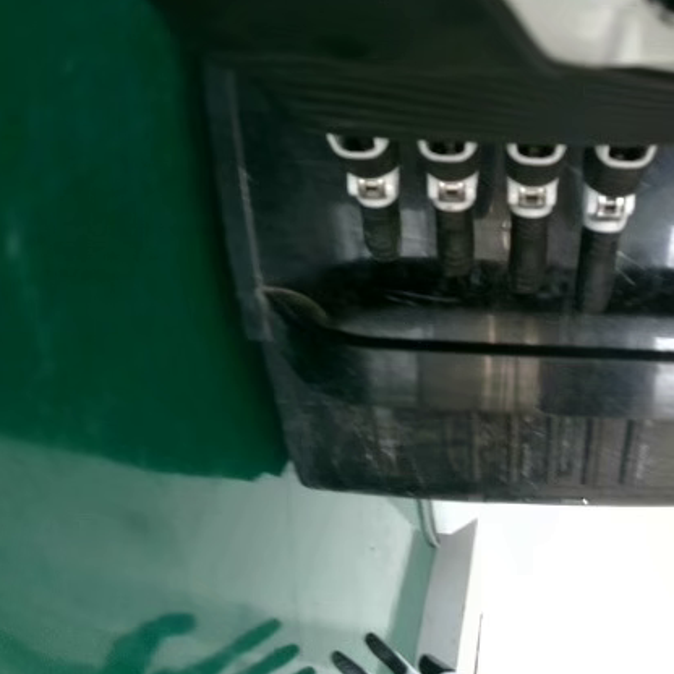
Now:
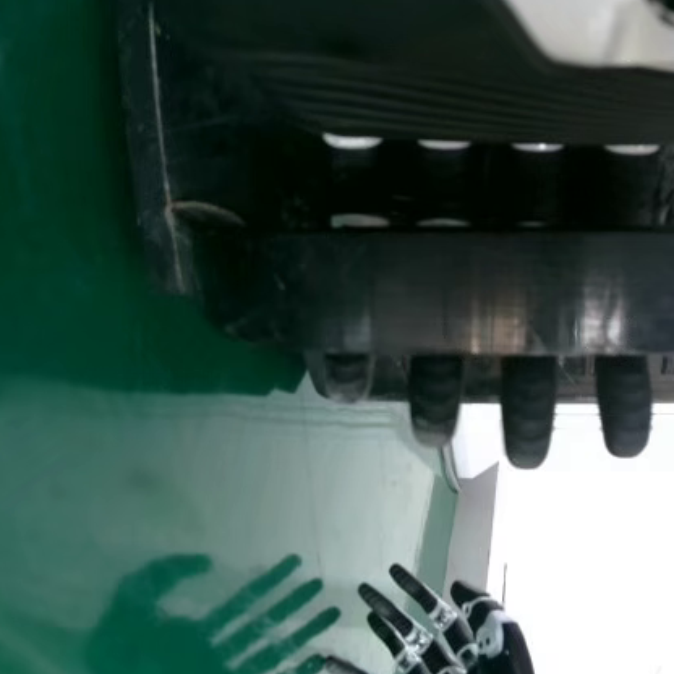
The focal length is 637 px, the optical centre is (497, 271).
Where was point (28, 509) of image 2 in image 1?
[44, 593]
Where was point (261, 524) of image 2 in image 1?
[244, 591]
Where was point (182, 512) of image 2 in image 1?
[174, 586]
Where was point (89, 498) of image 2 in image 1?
[95, 579]
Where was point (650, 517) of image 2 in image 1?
[627, 573]
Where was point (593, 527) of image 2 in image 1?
[571, 581]
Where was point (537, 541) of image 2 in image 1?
[515, 594]
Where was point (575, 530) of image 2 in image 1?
[553, 584]
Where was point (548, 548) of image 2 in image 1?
[526, 600]
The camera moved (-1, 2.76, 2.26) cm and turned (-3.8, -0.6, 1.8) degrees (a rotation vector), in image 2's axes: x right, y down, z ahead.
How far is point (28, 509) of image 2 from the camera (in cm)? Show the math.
Same point in image 1: (44, 593)
Lens distortion: too large to triangulate
Estimated depth ≈ 12.0 cm
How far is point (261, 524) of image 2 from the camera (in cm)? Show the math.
Same point in image 1: (244, 591)
Lens distortion: too large to triangulate
Estimated depth ≈ 24.9 cm
